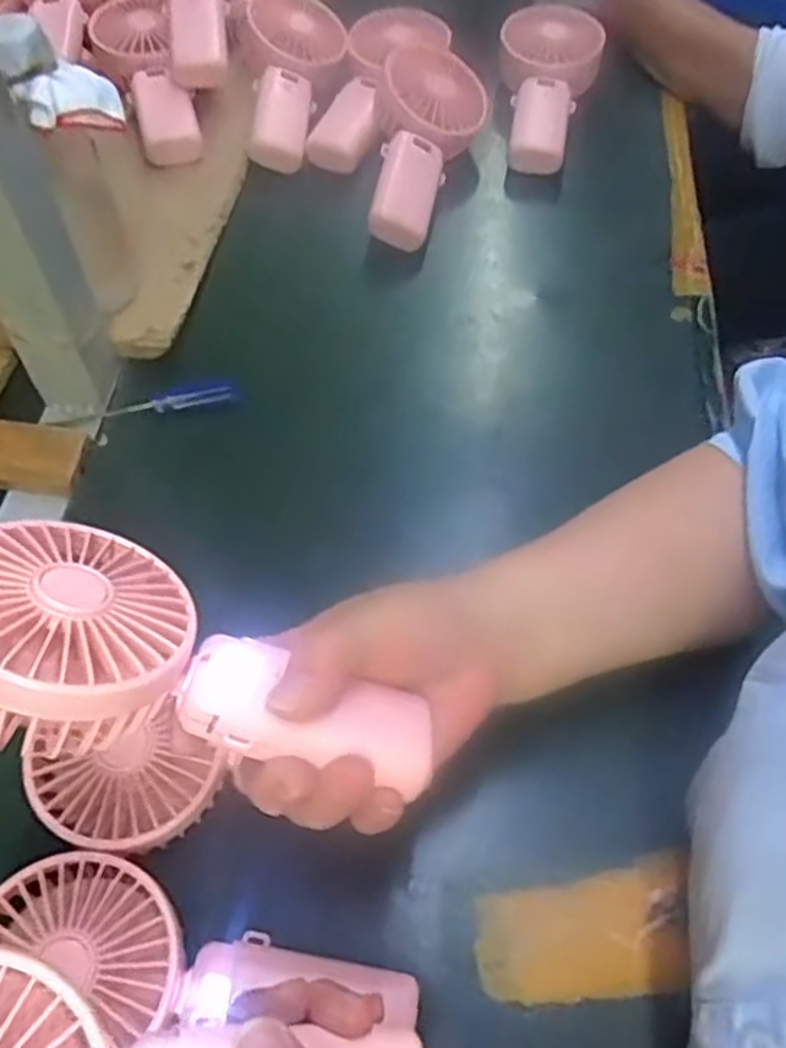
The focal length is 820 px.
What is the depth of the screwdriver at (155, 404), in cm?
53.3
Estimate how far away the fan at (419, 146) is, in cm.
64.1
